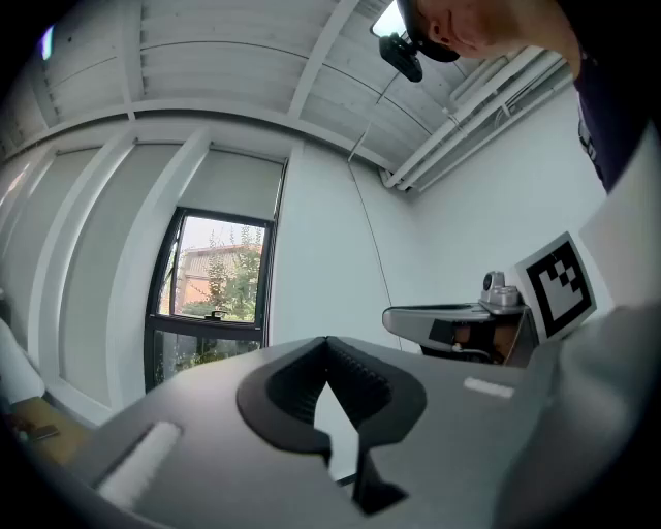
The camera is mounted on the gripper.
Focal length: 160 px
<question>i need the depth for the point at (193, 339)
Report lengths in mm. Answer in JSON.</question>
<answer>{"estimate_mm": 805}</answer>
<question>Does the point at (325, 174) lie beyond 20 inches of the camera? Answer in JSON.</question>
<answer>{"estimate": true}</answer>
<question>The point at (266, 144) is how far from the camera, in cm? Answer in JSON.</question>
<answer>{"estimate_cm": 118.8}</answer>
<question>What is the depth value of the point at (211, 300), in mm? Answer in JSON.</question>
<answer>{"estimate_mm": 944}</answer>
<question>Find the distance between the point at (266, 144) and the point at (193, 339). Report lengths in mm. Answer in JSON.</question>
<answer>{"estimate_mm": 1699}</answer>
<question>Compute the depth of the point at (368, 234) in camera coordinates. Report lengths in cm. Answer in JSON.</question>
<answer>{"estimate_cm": 119.6}</answer>
